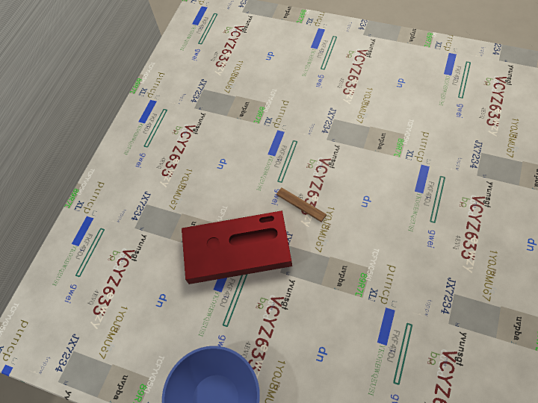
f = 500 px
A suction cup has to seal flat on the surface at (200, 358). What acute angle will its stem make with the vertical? About 54 degrees.
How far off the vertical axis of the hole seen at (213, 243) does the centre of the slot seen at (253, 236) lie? About 7.3cm.
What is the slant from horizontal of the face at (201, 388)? About 1 degree.
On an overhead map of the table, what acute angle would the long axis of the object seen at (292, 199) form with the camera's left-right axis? About 36 degrees.
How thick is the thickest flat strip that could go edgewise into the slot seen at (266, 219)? About 1.1cm.
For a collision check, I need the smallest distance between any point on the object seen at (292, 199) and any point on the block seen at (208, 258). About 3.0cm.
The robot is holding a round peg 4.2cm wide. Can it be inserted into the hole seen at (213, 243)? No.
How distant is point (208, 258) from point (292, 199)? About 19.5cm.
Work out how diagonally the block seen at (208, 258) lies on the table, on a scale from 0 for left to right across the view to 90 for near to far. About 9 degrees.
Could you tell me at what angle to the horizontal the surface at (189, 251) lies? About 0 degrees.
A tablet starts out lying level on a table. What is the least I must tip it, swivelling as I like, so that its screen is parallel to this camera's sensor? About 27 degrees.
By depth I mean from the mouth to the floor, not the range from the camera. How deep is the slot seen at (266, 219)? About 0.8cm.
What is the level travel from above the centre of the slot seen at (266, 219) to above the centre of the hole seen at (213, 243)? About 10.6cm.
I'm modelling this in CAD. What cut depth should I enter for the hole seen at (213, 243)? About 0.3cm.
